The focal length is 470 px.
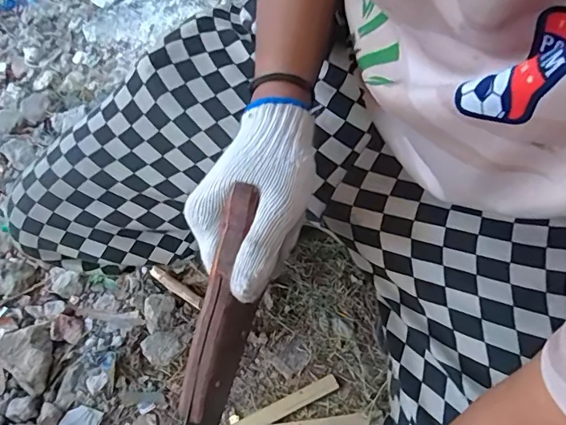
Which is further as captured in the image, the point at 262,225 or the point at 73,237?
the point at 73,237

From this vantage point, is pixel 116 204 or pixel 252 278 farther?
pixel 116 204

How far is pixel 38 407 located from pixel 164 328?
20.2 cm

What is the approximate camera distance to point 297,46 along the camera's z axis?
0.365 metres

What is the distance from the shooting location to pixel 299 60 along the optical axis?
36.6 centimetres

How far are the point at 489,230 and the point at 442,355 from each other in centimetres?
10.4

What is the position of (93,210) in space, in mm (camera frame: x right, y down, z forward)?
(-202, 1, 489)

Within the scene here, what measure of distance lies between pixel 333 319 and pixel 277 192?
15.14 inches

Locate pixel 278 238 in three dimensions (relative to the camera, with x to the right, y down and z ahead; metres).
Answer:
(-0.004, 0.019, 0.303)

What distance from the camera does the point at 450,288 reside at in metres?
0.365

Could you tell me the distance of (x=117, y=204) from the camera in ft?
1.607

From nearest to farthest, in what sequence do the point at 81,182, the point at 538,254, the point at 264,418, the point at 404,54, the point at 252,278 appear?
1. the point at 252,278
2. the point at 404,54
3. the point at 538,254
4. the point at 81,182
5. the point at 264,418

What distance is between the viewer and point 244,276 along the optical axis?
0.294 meters

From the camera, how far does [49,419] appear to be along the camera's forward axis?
0.574 metres

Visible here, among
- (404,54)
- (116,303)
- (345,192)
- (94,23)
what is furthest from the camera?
(94,23)

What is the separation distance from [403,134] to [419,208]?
7.2 centimetres

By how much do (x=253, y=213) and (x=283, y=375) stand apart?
1.250 ft

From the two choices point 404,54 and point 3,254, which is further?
point 3,254

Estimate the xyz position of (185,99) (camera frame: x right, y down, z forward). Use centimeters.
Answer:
(-9.4, -10.3, 46.0)

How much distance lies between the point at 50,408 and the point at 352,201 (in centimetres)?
49.1

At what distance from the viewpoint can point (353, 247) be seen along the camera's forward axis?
0.417m

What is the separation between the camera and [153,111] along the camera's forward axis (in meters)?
0.470

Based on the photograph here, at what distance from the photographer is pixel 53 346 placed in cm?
63.7
